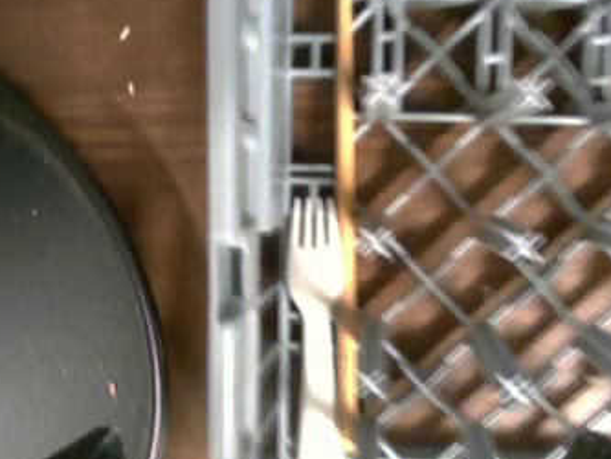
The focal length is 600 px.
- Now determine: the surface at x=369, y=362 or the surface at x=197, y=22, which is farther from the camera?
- The surface at x=197, y=22
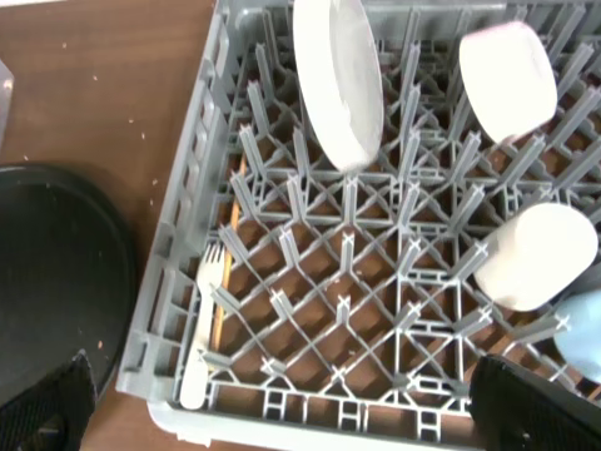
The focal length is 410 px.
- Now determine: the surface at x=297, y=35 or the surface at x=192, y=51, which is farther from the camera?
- The surface at x=192, y=51
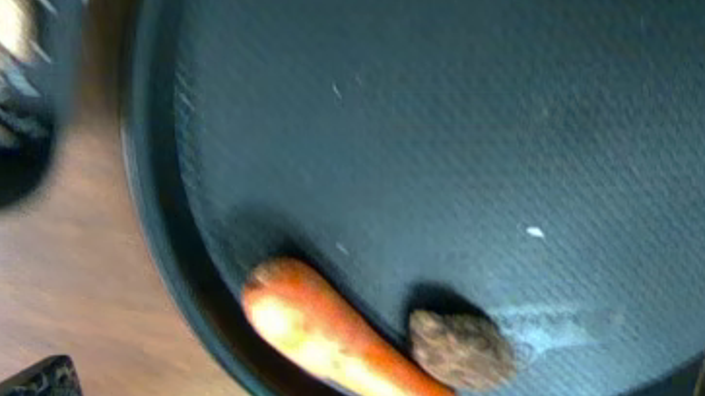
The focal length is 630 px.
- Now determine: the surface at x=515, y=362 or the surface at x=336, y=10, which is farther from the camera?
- The surface at x=515, y=362
